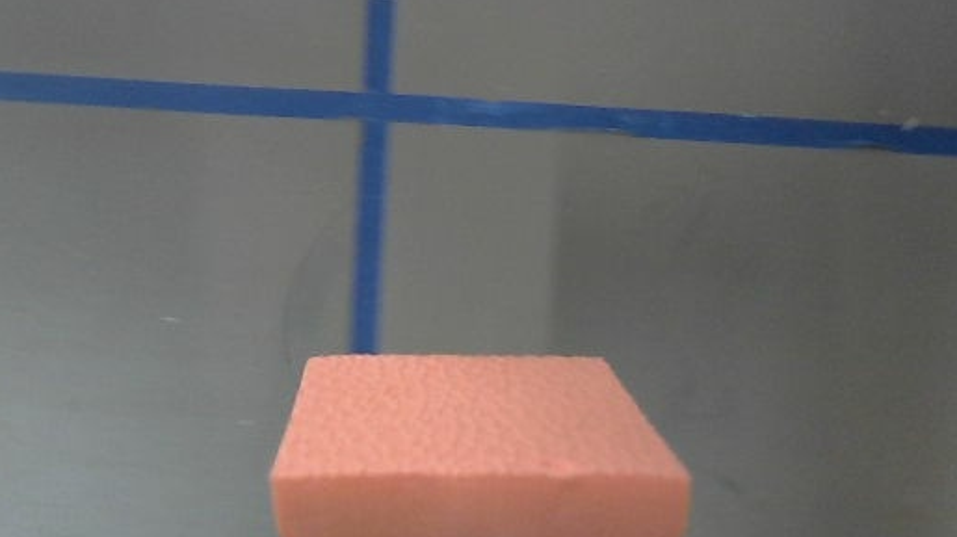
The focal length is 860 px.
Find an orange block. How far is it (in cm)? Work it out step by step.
Pixel: (482, 508)
Edge pixels: (279, 528), (684, 528)
Size in the image = 684 - 279 = 405 px
True size ≈ 5.7 cm
Depth = focal length · true size / size in the image = 860 · 5.7 / 405 = 12.1 cm
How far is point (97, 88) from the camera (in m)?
0.313
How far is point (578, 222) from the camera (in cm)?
30.9
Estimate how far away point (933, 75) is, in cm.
30.6
